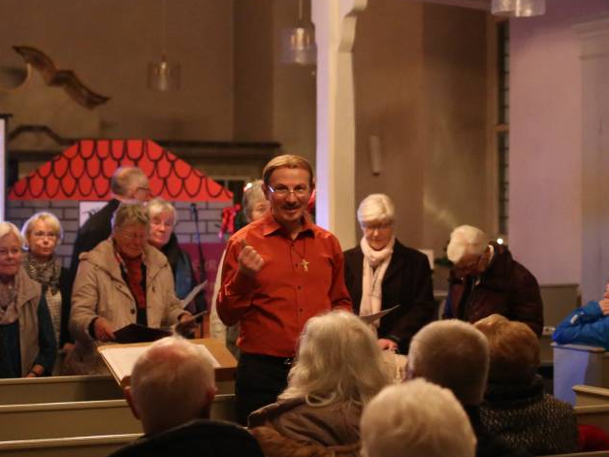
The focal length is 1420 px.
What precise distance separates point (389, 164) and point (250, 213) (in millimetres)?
6548

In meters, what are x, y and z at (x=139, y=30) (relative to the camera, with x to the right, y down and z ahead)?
(-1.69, -2.02, 14.52)

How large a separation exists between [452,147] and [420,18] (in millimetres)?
1292

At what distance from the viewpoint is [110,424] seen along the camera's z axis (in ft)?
16.5

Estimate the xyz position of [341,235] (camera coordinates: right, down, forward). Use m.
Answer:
(0.23, 0.04, 8.93)

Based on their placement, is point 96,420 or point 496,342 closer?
point 496,342

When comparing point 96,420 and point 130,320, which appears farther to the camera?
point 130,320

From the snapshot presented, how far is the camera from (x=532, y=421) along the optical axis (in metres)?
3.84

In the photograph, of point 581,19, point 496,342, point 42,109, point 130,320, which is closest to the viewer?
point 496,342

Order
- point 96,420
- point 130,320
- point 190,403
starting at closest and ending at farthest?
point 190,403 < point 96,420 < point 130,320

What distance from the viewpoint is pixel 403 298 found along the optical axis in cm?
620

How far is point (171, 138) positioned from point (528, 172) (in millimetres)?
4263

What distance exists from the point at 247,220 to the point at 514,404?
469 cm

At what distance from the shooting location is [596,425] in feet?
16.7

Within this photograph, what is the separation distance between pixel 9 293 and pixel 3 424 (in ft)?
3.82

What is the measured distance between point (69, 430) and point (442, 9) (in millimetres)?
9604

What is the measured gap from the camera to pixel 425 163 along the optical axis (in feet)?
45.2

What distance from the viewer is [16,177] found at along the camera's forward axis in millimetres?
13017

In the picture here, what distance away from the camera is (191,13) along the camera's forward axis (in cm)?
1470

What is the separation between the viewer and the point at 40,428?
194 inches

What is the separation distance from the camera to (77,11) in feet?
46.7

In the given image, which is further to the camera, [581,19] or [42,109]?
[42,109]

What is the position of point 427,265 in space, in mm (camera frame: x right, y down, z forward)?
(538, 161, 6252)
